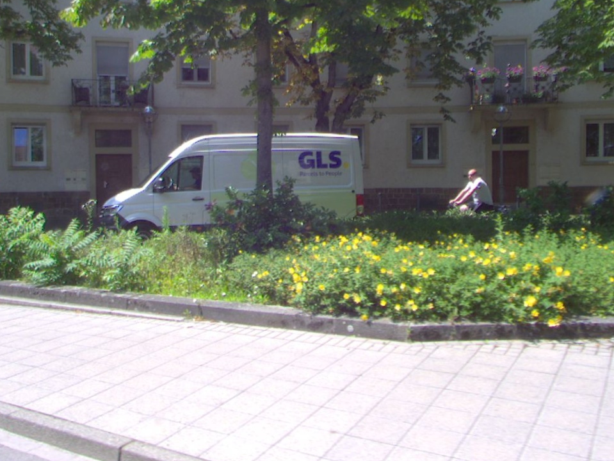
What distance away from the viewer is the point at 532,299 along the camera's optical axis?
5433mm

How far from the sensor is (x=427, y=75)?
24.9m

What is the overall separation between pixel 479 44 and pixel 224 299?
5.86 meters

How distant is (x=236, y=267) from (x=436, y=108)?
63.7 feet

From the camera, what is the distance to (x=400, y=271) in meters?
5.78

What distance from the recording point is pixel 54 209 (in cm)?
2247

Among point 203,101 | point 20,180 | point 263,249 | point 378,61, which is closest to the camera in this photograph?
point 263,249

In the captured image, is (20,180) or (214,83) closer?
(20,180)

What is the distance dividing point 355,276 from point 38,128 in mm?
20212

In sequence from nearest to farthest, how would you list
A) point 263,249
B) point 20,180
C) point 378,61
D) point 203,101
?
point 263,249 → point 378,61 → point 20,180 → point 203,101

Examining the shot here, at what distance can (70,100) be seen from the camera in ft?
73.7

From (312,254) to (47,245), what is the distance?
3.66 metres

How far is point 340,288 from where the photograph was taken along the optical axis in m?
5.84

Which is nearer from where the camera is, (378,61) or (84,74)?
(378,61)

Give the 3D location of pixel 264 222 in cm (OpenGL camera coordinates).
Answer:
(-57, 10, -817)

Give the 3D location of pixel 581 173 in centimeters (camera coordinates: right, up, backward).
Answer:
(1019, 207, -2440)

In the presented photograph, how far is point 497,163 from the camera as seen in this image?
25083 mm

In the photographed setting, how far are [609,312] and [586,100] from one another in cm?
2074

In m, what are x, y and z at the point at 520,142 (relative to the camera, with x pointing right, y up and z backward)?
(8.75, 3.53, -26.67)

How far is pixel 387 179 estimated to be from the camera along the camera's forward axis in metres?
25.0

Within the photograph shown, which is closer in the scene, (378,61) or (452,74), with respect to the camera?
(378,61)

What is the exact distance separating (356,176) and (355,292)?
827cm

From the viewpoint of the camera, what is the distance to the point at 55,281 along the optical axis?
7932 millimetres
